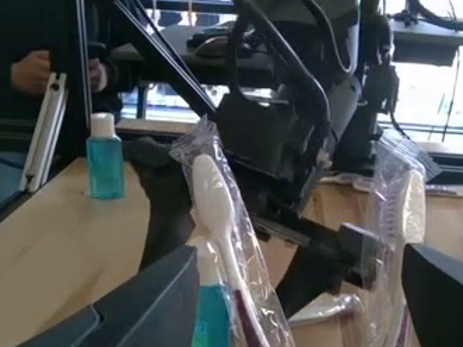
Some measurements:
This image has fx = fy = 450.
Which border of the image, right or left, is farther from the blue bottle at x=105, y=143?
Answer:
Right
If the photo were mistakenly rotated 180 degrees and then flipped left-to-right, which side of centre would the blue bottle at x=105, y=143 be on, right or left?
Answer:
Left
